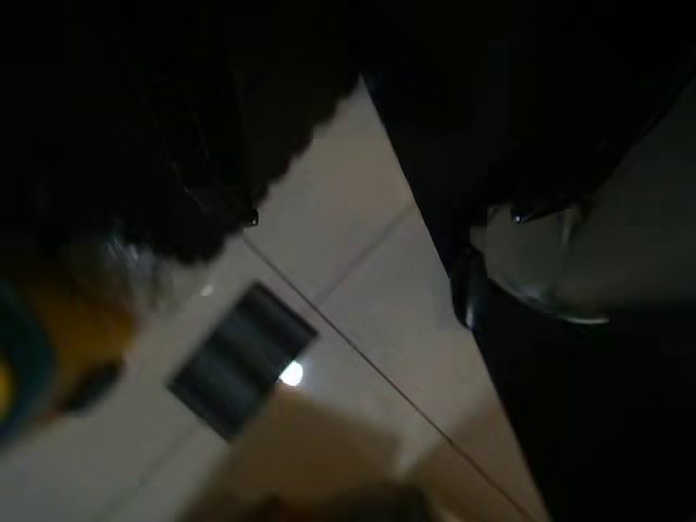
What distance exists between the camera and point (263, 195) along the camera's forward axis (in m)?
0.670

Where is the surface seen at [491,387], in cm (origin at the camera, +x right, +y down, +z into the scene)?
(21.8, 17.9, 65.6)

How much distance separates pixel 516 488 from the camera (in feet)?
2.140

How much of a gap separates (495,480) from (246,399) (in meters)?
0.400

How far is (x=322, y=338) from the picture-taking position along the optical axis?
66.4 centimetres

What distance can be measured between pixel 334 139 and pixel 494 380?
17.59 inches

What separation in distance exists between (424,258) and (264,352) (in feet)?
0.930

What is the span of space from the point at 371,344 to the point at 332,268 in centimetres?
13.2

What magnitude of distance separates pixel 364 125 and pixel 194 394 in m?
0.491

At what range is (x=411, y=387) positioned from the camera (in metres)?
0.659

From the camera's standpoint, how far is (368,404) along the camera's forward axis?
66.1cm

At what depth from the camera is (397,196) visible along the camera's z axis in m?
0.670

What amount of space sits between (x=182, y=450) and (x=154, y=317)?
0.699ft

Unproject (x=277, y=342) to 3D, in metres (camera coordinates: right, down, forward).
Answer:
(-0.107, 0.108, 0.651)

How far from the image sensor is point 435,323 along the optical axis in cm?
66.1

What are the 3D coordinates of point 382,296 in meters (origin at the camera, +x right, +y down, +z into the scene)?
(0.052, 0.040, 0.665)

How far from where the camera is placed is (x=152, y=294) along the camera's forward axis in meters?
0.630

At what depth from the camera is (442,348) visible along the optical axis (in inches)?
25.97
